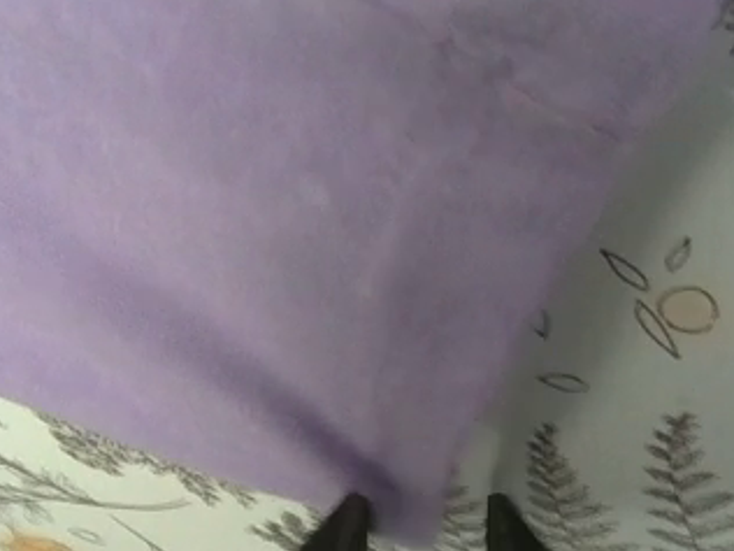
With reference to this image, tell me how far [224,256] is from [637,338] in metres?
0.06

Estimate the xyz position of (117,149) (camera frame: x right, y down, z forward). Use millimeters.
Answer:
(-32, -16, 124)

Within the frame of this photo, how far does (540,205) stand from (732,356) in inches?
1.28

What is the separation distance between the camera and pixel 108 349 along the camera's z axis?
15.3cm

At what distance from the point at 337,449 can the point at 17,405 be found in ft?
0.21

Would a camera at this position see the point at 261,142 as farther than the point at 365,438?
No

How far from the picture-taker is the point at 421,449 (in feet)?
0.47

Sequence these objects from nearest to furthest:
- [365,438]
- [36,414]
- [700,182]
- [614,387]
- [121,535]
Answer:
[700,182] < [614,387] < [365,438] < [36,414] < [121,535]

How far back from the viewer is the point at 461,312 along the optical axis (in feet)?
0.41

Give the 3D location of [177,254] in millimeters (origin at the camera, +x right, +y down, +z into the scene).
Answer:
(-27, -3, 133)

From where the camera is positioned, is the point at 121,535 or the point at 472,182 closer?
the point at 472,182

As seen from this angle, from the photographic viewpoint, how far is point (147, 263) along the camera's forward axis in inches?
5.37

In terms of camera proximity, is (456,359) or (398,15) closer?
(398,15)

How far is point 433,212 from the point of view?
11.4 cm

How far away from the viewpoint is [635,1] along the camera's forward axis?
91 mm

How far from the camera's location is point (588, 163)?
0.341 ft

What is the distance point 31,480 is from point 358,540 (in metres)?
0.09

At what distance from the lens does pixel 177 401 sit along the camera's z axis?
0.15 metres

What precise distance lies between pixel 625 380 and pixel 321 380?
0.05 metres

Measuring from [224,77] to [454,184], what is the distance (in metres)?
0.03

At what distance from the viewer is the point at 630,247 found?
4.27 inches

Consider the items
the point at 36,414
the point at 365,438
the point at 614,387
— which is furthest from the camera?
the point at 36,414

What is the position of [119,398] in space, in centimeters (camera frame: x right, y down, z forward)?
(-4.3, 2.1, 15.9)
